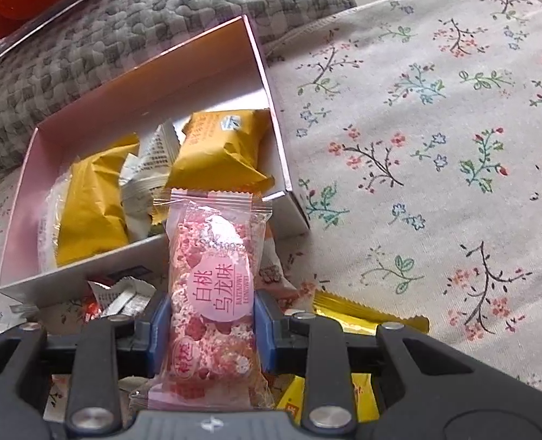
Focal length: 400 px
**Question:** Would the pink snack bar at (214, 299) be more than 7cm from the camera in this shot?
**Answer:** Yes

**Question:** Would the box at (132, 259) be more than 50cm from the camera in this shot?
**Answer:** No

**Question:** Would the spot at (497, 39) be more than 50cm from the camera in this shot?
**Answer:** No

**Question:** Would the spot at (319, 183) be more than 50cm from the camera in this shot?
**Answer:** No

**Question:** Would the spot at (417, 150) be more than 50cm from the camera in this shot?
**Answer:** No

